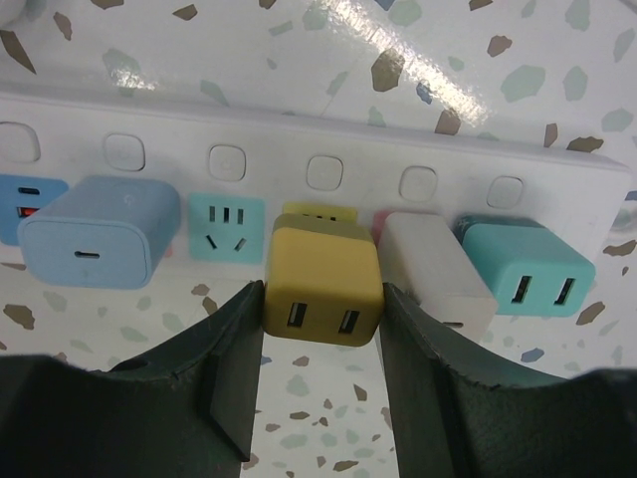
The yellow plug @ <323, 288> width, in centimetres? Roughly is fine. 4 centimetres.
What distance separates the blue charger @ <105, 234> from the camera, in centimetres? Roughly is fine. 13 centimetres.
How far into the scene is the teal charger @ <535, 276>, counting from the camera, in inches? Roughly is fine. 6 inches.
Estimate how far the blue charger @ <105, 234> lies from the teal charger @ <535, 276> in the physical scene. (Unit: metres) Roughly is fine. 0.15 metres.
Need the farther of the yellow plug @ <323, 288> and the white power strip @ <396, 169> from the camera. The white power strip.
